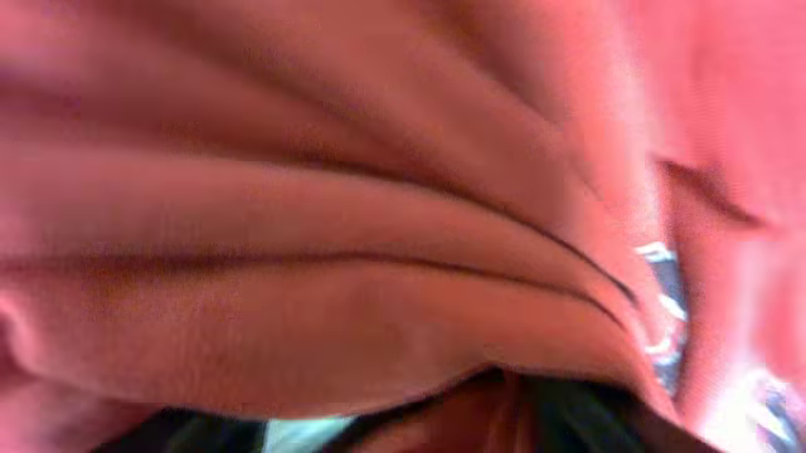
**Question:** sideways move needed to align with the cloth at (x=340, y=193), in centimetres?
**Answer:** Close to 1.0 centimeters left.

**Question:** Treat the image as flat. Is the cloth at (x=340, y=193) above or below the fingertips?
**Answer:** The cloth at (x=340, y=193) appears above the fingertips in the image.

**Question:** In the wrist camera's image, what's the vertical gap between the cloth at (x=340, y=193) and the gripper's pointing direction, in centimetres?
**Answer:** Go 4.6 centimeters up.

